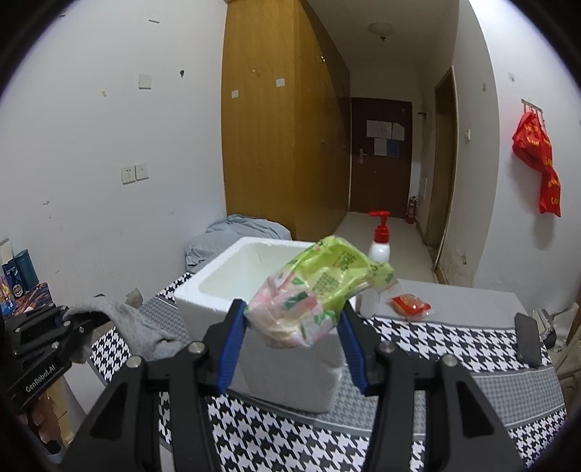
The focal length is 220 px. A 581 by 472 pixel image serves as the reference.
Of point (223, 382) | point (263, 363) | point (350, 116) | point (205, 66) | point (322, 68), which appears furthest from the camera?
point (350, 116)

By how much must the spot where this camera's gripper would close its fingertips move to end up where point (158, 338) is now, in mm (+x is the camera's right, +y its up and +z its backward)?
(-127, -50, -42)

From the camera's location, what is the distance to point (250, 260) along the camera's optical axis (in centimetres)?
33.3

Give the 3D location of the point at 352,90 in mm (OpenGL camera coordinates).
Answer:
(1044, 2658, -2996)

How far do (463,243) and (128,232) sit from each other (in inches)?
86.21

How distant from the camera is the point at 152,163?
1002mm

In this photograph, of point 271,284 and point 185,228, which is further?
point 185,228

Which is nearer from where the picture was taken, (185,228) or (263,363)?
(263,363)

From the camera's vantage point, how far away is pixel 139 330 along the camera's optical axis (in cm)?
15.4

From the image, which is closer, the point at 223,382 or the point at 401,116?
the point at 223,382

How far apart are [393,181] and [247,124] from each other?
286.9cm

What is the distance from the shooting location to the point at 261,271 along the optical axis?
34.7cm

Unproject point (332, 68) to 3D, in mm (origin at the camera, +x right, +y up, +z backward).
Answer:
(463, 2016, -1876)

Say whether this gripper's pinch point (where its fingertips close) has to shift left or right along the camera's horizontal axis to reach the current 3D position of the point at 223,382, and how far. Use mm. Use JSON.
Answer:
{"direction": "left", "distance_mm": 26}

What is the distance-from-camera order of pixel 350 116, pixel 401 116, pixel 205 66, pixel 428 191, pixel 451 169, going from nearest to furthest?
pixel 205 66, pixel 451 169, pixel 428 191, pixel 401 116, pixel 350 116

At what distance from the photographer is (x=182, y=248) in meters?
1.337

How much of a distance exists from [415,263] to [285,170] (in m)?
1.682

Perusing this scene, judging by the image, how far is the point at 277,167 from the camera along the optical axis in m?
1.422

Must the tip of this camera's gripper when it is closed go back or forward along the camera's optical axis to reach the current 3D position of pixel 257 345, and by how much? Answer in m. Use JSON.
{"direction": "forward", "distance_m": 0.061}

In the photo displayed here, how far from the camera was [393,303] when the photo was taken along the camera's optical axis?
0.421 meters

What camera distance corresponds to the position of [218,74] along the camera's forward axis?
4.018 feet

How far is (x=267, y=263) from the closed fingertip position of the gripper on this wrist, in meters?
0.214

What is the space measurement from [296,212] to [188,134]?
91.6 centimetres

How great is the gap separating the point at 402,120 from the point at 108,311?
401.3cm

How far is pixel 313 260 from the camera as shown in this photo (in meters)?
0.114

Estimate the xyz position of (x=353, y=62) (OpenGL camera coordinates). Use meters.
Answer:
(0.983, 2.886, -2.477)

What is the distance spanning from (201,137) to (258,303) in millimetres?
1535
